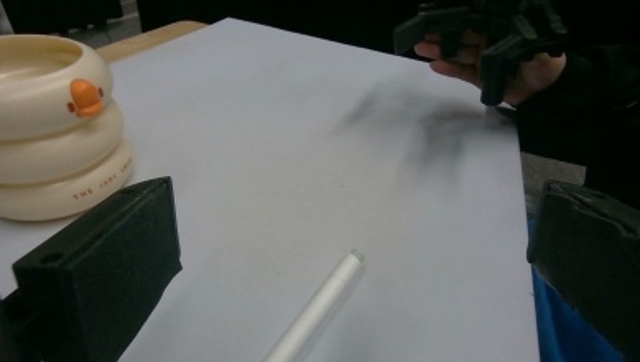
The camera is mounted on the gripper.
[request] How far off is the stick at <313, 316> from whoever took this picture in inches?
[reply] Along the camera's viewing axis, the stick at <313, 316> is 8.0 inches out.
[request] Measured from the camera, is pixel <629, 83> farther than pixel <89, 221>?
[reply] Yep
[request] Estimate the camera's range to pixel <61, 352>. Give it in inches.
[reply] The scene depth at pixel <61, 352> is 2.4 inches.
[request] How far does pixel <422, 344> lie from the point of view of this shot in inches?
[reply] As far as I can tell, pixel <422, 344> is 8.2 inches from the camera.
